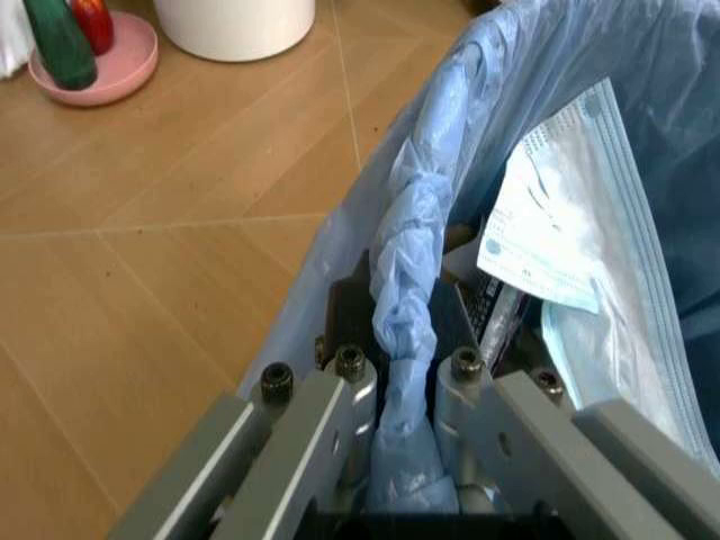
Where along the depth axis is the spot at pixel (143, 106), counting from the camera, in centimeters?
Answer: Around 65 centimeters.
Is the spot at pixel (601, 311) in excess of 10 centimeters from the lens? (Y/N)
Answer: Y.
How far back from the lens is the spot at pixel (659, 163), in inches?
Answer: That's 7 inches.
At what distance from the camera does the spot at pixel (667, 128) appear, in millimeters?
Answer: The camera is 168 millimeters from the spot at pixel (667, 128).
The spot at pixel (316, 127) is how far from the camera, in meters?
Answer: Around 0.67 meters.
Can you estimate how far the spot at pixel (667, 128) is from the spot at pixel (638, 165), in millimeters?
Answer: 17 millimeters
